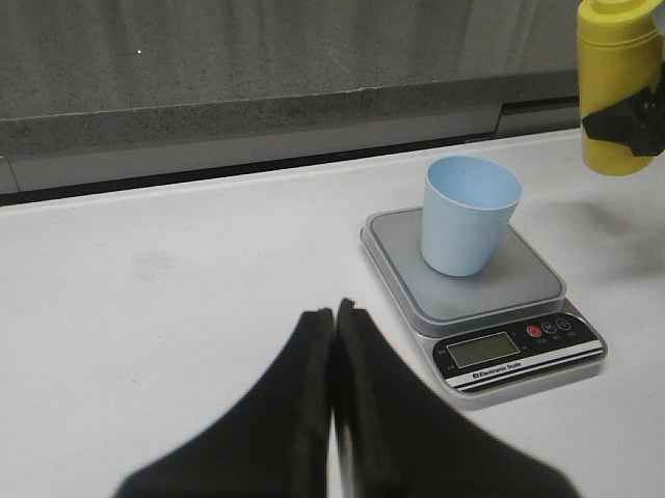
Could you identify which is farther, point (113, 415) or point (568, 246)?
point (568, 246)

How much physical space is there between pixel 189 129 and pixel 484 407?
0.391 m

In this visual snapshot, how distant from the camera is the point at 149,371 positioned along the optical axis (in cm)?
38.8

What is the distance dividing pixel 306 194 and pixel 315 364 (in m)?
0.493

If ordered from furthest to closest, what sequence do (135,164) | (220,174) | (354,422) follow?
(220,174) → (135,164) → (354,422)

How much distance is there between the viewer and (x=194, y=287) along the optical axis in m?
0.460

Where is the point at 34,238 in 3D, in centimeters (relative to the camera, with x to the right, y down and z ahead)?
(-29.0, 1.2, 49.8)

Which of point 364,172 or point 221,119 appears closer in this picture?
point 221,119

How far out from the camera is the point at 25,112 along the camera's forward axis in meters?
0.494

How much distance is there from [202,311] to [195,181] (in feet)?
0.704

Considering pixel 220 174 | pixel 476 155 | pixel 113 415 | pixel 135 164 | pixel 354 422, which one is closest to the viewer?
pixel 354 422

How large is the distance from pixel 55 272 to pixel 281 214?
22.0 cm

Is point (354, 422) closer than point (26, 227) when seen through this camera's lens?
Yes

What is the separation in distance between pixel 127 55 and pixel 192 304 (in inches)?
13.71

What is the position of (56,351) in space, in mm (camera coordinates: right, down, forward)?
(-214, 97, 398)

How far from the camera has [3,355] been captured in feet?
1.286

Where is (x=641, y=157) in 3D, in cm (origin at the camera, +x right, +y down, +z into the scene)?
(29.0, -6.5, 48.4)

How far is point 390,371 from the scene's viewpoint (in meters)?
0.090

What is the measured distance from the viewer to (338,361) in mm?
110

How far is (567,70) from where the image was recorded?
676 millimetres

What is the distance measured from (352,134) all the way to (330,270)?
216mm

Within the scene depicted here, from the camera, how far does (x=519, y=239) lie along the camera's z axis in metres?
0.486

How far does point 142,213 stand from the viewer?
539 mm
